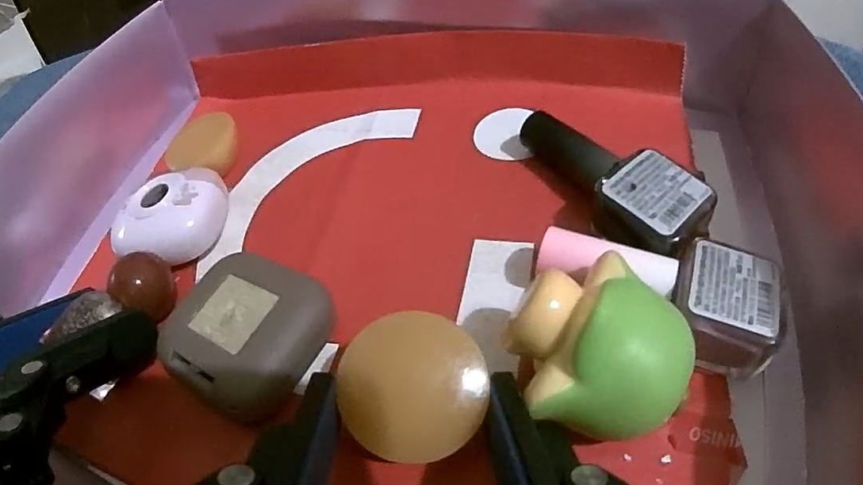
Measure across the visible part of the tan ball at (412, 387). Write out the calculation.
Actual size ≈ 3.7 cm
Edges: (412, 311), (412, 463)
Apparent size = 463 - 311 = 152 px
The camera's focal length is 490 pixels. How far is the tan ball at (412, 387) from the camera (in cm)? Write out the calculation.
Distance = focal length · actual size / apparent size = 490 · 3.7 / 152 = 11.9 cm
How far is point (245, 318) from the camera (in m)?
0.134
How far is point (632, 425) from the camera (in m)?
0.097
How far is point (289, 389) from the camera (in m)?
0.133
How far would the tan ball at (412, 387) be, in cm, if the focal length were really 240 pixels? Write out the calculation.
Distance = focal length · actual size / apparent size = 240 · 3.7 / 152 = 5.8 cm
